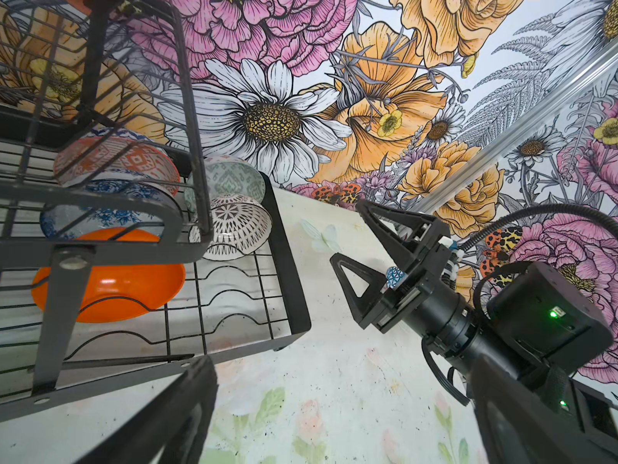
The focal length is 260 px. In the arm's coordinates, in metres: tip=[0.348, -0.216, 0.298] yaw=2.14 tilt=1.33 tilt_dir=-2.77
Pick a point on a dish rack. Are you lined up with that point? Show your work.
Dish rack: at (287, 257)
Where the gripper would land if it went straight down: (160, 458)
Error right in the image ~ 0.068 m
Error up in the image ~ 0.234 m
Image right, in the arm's axes = (cos(yaw), sin(yaw)) = (cos(2.14), sin(2.14)) = (-0.539, 0.842)
Image up, in the arm's axes = (-sin(yaw), cos(yaw)) = (-0.842, -0.539)
Move = error right * image right + error up * image up = 0.068 * (-0.539, 0.842) + 0.234 * (-0.842, -0.539) = (-0.234, -0.069) m
Goal = tip + move = (0.348, -0.216) + (-0.234, -0.069) = (0.114, -0.285) m
Length of the move = sqrt((-0.234)**2 + (-0.069)**2) = 0.244 m
Lined up (within 0.02 m)? 0.244 >= 0.02, so no
